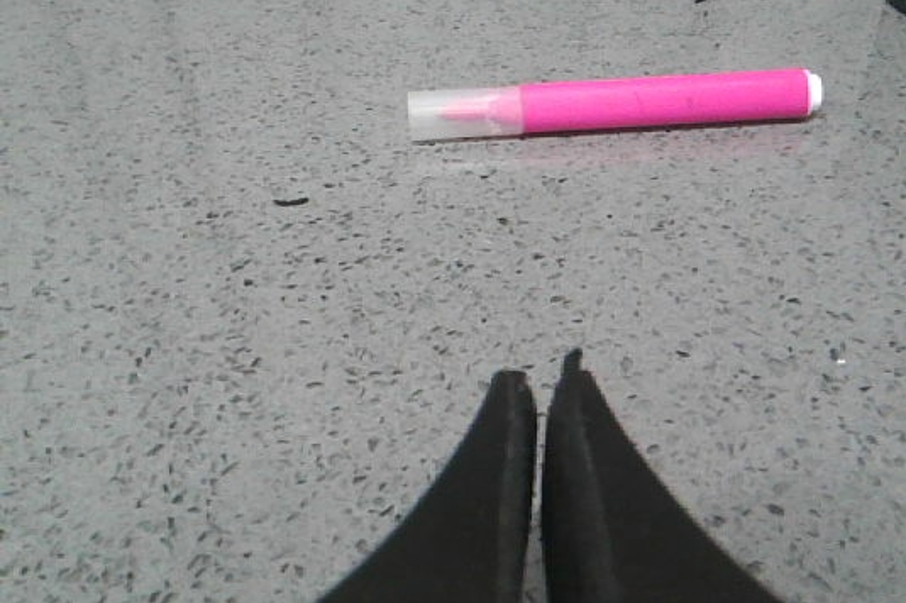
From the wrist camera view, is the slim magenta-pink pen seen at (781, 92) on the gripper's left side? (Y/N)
N.
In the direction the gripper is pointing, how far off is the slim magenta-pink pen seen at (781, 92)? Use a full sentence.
The forward distance from the fingertips along the gripper's axis to the slim magenta-pink pen seen at (781, 92) is 0.160 m.
